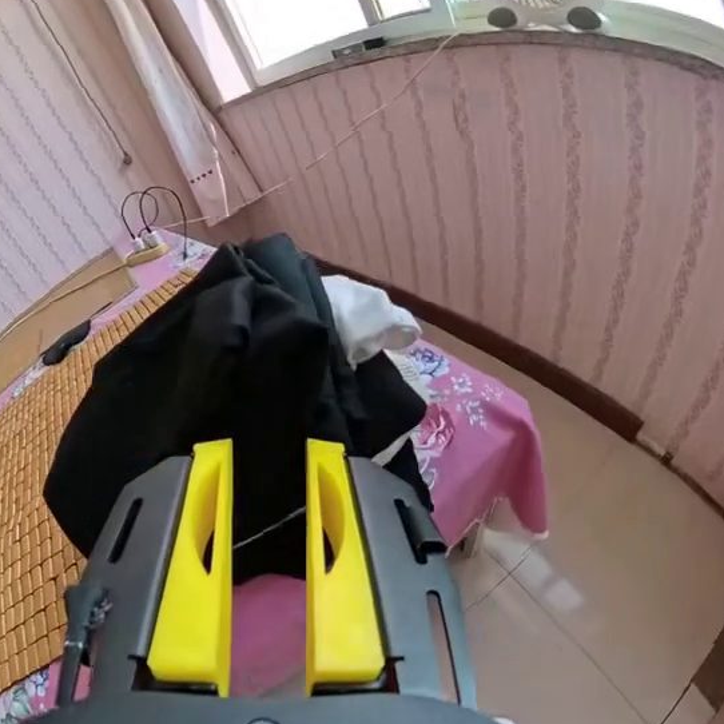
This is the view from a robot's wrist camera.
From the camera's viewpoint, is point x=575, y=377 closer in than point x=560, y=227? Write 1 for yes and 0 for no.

0

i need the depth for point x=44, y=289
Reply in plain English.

Maybe 58.9 inches.

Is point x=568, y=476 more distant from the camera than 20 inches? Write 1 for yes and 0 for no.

1

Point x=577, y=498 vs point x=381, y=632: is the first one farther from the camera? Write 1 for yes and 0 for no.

1

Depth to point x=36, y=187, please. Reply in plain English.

Close to 50.5 inches.

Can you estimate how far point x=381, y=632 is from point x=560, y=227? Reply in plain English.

Best guess: 37.4 inches.

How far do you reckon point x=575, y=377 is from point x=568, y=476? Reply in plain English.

Somewhere around 10.8 inches.

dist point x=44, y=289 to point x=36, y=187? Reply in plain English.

They're about 21.6 inches apart.

